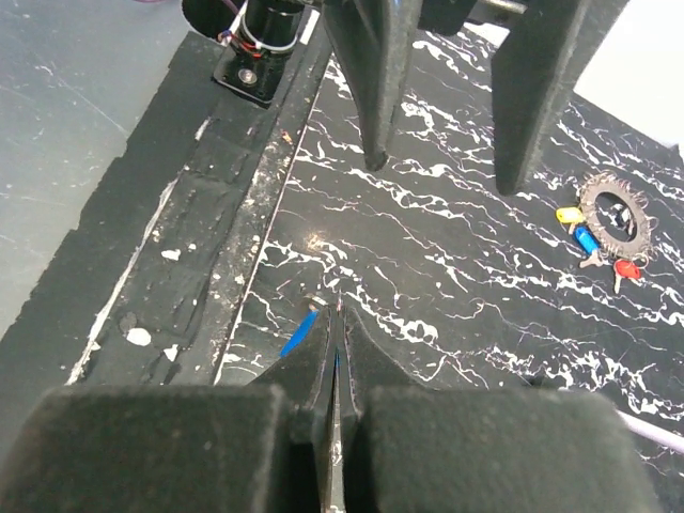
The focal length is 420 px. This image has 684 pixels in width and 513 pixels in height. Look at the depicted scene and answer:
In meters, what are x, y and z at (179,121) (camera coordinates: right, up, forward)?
(-0.165, 0.141, 0.422)

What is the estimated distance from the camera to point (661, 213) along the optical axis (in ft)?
2.312

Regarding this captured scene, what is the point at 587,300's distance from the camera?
55.5cm

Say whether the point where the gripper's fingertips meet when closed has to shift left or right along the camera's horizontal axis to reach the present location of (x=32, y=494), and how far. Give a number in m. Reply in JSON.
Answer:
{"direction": "left", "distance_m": 0.020}

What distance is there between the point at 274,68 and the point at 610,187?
55.1cm

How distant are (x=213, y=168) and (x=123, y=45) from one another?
16.3 cm

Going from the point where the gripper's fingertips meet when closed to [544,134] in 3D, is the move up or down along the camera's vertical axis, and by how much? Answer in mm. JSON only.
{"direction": "up", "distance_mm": 62}

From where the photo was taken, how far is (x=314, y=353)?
98 mm

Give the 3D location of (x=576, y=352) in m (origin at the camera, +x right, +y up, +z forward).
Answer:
(0.289, -0.113, 0.513)

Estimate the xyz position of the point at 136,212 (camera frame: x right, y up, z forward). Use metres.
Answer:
(-0.184, 0.043, 0.372)

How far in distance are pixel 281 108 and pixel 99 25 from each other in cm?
20.1

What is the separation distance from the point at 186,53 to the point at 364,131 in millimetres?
404

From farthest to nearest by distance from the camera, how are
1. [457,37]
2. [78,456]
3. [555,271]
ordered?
[457,37] > [555,271] > [78,456]

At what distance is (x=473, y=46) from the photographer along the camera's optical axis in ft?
2.211

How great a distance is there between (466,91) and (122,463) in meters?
0.679

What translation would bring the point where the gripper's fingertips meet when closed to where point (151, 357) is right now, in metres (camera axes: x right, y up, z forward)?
(-0.154, -0.059, 0.189)

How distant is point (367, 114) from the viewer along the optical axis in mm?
141

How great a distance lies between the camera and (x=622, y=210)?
0.662m

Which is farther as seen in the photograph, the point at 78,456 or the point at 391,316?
the point at 391,316

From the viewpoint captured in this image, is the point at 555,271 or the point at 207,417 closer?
the point at 207,417

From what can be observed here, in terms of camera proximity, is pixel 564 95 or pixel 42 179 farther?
pixel 42 179

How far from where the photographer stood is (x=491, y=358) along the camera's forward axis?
18.12 inches

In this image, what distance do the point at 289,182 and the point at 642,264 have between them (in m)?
0.554

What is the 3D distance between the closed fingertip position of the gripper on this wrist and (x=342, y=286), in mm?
274

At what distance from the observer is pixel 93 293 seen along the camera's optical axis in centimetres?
33.5

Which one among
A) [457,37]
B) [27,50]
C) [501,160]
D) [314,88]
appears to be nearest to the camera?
[501,160]

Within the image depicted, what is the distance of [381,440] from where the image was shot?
0.034m
